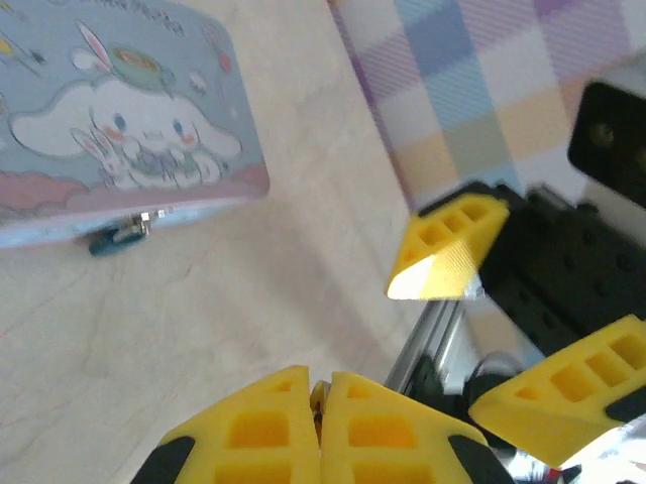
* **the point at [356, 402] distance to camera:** 7.4cm
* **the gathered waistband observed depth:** not in the image
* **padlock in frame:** true
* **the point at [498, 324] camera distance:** 74.7cm
